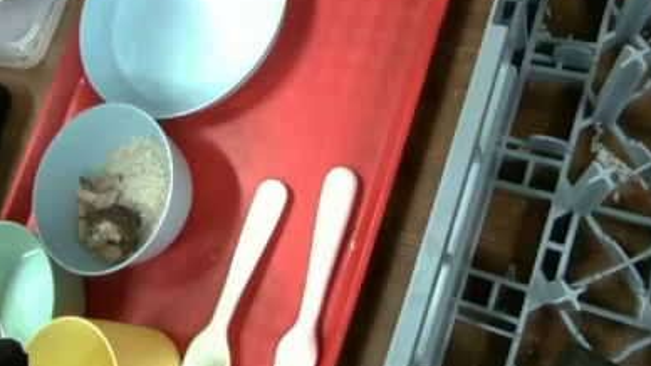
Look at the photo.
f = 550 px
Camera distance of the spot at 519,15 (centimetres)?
26.8cm
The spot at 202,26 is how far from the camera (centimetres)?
41.2cm
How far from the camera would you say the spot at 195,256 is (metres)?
0.378m
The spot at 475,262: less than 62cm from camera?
yes
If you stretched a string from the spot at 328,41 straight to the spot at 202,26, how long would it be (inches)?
4.1in
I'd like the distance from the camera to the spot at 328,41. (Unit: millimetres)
379mm
